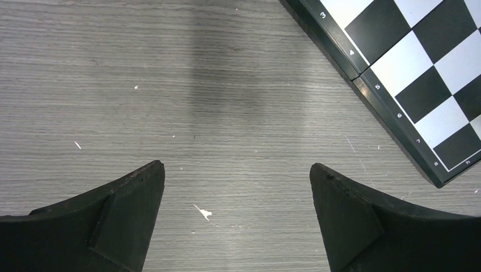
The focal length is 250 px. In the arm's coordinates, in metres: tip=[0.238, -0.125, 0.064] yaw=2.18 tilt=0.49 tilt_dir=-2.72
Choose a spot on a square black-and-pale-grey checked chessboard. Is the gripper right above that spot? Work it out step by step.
Square black-and-pale-grey checked chessboard: at (400, 45)
Going straight down, the gripper lands at: (231, 135)
Offset right in the image ~ 0.111 m
Offset up in the image ~ 0.068 m
Image right, in the arm's axes = (cos(yaw), sin(yaw)) = (cos(2.18), sin(2.18)) = (-0.572, 0.820)
Image up, in the arm's axes = (-sin(yaw), cos(yaw)) = (-0.820, -0.572)
Move = offset right * image right + offset up * image up = 0.111 * (-0.572, 0.820) + 0.068 * (-0.820, -0.572) = (-0.119, 0.052) m
New position = tip + move = (0.238, -0.125) + (-0.119, 0.052) = (0.119, -0.073) m
Distance to move = sqrt((-0.119)**2 + 0.052**2) = 0.130 m
Lined up (within 0.02 m)? 0.130 >= 0.02, so no
